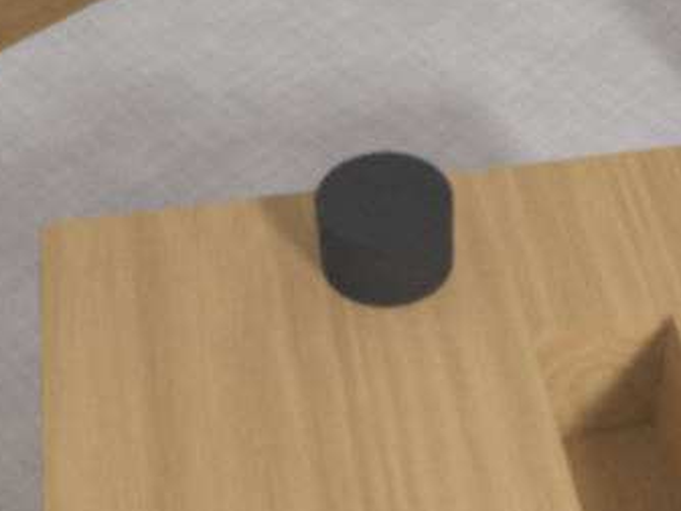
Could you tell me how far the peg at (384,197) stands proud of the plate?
2 centimetres
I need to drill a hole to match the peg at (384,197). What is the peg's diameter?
4 centimetres
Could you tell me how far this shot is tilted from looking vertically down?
45 deg
